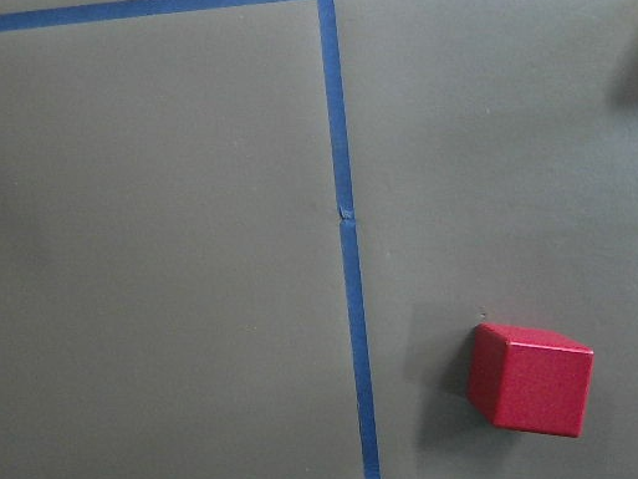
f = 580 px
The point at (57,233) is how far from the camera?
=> The point at (57,233) is at a depth of 341 mm.
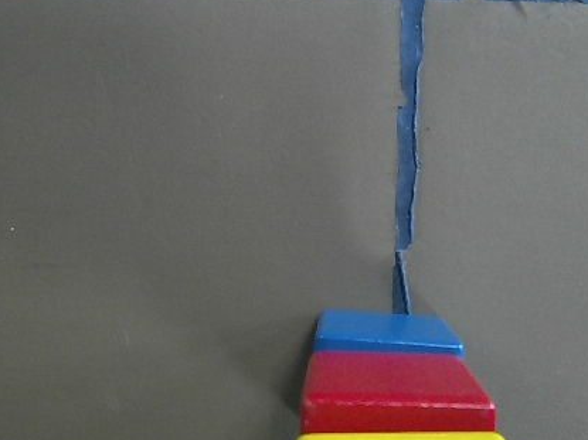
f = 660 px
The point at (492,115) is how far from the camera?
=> The point at (492,115) is at a depth of 260 mm.
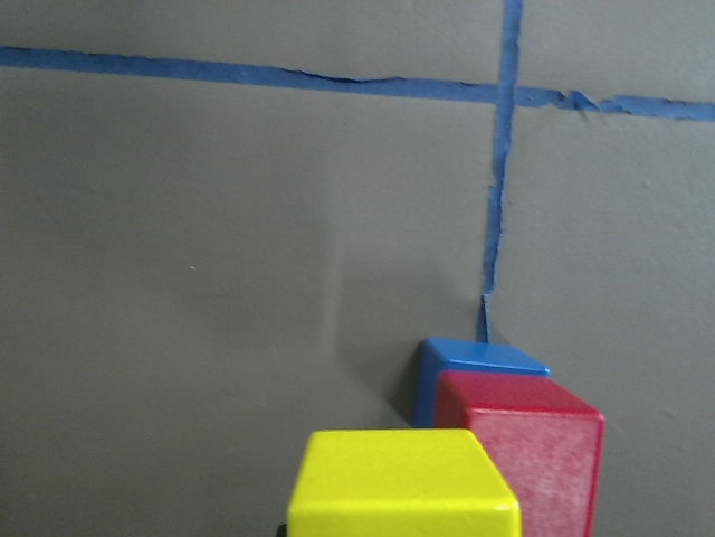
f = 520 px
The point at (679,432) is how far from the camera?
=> The point at (679,432) is at a depth of 290 mm.
